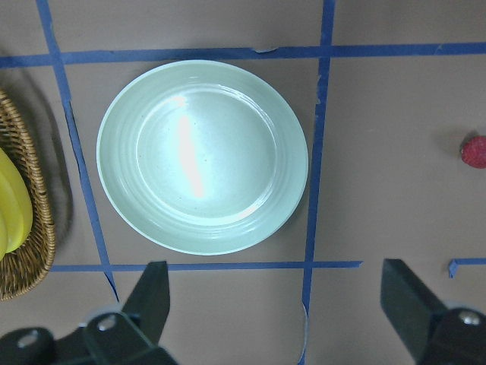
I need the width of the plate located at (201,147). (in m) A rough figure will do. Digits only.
0.19
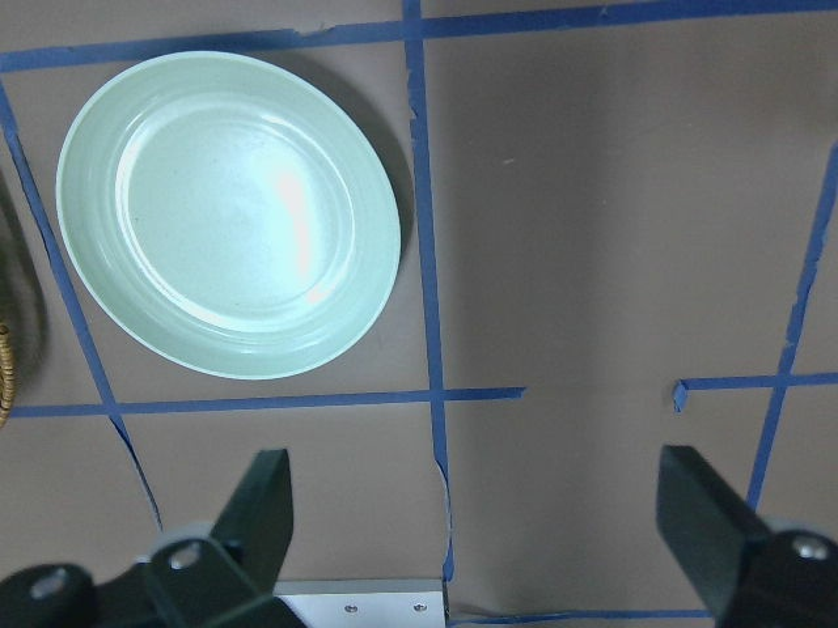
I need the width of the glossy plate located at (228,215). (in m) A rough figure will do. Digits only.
0.19
